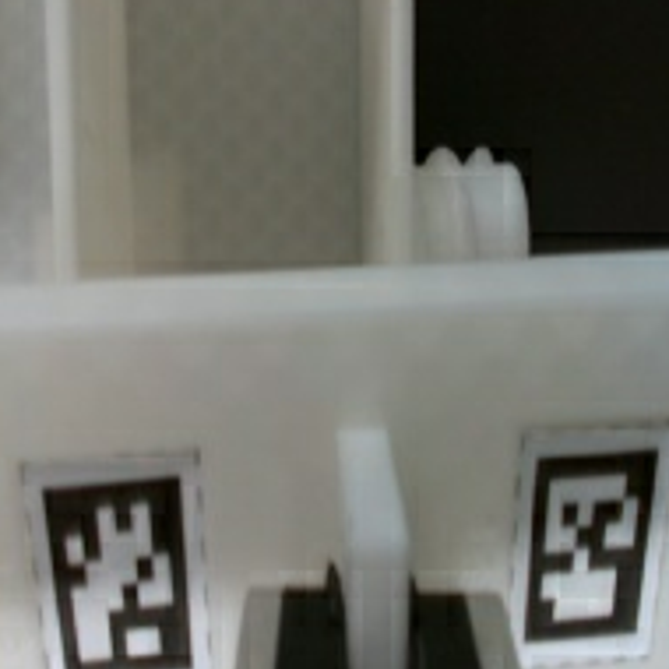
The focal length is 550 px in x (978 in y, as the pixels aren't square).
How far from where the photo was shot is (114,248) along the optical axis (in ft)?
0.426

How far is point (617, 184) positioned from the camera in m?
0.152

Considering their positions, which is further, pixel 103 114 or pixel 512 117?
pixel 512 117

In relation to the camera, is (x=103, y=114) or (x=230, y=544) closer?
(x=230, y=544)

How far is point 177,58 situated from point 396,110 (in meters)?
0.065

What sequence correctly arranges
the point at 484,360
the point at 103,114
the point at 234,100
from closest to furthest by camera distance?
the point at 484,360 < the point at 103,114 < the point at 234,100

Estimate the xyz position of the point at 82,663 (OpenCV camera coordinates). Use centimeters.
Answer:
(-3.7, 2.8, 8.3)

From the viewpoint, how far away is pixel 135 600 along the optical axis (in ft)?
0.268

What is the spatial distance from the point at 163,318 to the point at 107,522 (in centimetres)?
1.9

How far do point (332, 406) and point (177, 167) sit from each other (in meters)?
0.085

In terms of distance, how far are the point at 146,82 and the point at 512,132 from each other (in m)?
0.096

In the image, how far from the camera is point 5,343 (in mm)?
73

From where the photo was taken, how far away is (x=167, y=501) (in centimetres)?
7.9

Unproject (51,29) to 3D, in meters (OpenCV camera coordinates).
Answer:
(-0.052, -0.032, 0.104)

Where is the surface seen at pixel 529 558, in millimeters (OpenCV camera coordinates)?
(29, 19, 83)

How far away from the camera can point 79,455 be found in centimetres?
7.7

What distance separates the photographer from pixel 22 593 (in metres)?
0.081

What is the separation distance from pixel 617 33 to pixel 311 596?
0.414 feet

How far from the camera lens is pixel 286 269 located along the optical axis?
150mm

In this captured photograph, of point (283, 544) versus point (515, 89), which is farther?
point (515, 89)

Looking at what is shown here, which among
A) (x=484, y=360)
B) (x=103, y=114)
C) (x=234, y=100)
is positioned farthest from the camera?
(x=234, y=100)

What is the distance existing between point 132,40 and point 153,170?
19 mm

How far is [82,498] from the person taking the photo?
0.078 metres
